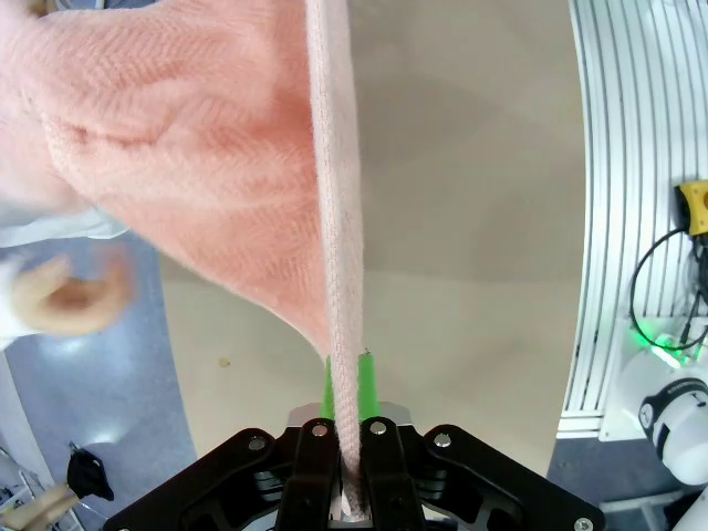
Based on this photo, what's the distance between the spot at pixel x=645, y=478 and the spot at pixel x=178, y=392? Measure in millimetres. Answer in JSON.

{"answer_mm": 2263}

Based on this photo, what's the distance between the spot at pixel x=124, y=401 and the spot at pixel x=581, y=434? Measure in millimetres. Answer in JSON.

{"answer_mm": 2128}

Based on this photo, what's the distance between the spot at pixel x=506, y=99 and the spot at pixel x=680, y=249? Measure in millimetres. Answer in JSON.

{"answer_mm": 411}

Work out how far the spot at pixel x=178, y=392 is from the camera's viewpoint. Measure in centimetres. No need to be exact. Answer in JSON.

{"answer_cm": 175}

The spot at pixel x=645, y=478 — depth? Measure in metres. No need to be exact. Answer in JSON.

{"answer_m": 1.32}

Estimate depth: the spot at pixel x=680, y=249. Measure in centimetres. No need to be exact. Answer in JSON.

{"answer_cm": 51}

